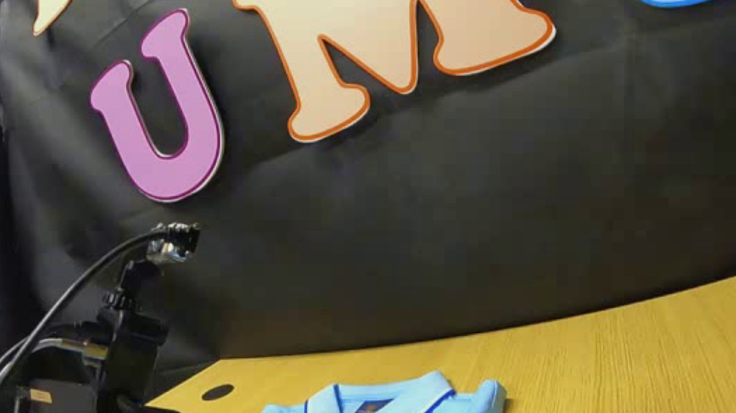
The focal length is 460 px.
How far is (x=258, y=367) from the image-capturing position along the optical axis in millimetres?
652

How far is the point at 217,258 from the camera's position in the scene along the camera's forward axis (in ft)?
2.233

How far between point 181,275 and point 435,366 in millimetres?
460

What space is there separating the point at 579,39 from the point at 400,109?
0.819 ft

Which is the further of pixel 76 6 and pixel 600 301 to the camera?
pixel 76 6

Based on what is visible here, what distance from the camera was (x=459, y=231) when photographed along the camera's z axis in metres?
0.554

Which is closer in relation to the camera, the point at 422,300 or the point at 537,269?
the point at 537,269

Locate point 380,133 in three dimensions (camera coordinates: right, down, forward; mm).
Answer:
(17, -105, 564)

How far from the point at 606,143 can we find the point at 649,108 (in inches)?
3.05

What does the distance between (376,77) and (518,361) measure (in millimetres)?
418

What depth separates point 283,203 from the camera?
0.626 m

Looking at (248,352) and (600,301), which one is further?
(248,352)

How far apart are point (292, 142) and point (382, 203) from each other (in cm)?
15.6

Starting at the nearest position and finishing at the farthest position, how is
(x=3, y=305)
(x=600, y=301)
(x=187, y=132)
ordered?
(x=600, y=301), (x=187, y=132), (x=3, y=305)

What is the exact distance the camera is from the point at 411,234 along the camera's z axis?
1.887 feet

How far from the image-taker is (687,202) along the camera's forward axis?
0.442m

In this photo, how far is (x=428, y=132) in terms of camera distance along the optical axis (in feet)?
1.785

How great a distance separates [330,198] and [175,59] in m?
0.354

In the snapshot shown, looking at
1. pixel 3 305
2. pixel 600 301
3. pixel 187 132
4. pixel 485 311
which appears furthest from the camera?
pixel 3 305

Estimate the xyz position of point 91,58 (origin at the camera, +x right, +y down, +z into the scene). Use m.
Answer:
(-0.515, -0.341, 0.702)

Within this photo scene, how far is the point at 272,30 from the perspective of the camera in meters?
0.583

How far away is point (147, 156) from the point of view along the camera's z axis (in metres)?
0.679

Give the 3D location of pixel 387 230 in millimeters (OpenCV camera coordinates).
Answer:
(26, 35, 585)
